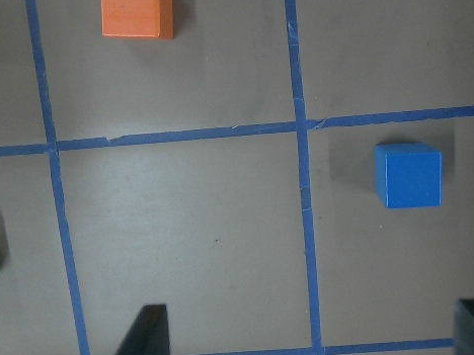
The gap between the jaw tips and the blue block located at <408, 175> is about 27.2 centimetres.
For the jaws to point directly at the orange block located at <136, 6>, the camera frame direction is up.
Centering the tool tip on the orange block located at <136, 6> calls for a sideways translation of 12.7 centimetres left.
